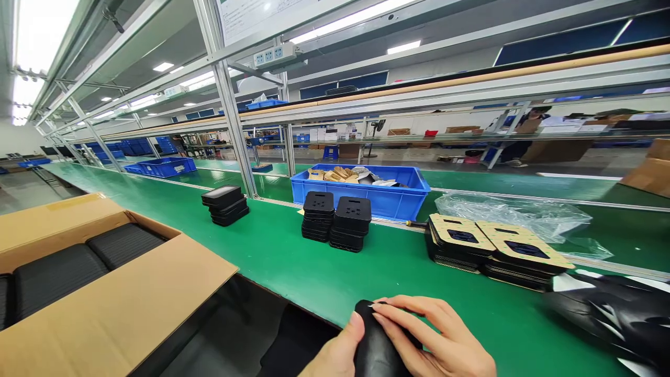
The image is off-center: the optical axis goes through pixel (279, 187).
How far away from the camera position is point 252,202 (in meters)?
0.818

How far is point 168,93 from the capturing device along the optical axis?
1.015 metres

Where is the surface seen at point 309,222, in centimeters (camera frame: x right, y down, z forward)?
(9.0, 14.1, 49.8)

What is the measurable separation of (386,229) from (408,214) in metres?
0.109

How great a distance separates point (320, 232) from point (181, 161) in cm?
170.5

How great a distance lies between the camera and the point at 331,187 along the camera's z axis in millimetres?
643

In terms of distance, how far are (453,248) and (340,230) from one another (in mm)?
244

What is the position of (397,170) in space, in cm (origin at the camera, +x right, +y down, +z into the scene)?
(57.4, -11.4, 79.7)

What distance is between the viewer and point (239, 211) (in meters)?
0.674

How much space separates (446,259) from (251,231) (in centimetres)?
54.5

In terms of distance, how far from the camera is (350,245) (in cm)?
45.8

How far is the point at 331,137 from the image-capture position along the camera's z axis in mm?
3802

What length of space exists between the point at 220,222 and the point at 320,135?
4.174 meters

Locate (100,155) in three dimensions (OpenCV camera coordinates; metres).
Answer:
(-4.736, -1.153, 4.335)

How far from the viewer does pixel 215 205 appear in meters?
0.598

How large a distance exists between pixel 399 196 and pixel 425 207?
423 mm

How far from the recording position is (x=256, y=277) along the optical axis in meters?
0.412

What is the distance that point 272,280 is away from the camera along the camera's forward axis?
39.6 cm
